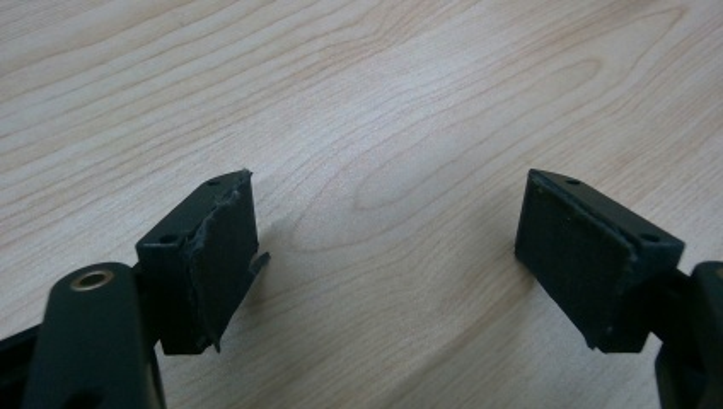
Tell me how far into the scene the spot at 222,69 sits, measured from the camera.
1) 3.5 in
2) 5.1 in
2

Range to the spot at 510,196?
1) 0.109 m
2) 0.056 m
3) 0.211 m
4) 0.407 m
1

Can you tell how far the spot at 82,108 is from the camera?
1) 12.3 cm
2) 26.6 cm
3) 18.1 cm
1

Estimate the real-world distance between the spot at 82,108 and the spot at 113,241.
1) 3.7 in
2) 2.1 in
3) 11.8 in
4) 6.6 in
2

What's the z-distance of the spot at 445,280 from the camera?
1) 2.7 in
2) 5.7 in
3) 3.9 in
3

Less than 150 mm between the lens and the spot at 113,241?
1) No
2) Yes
2

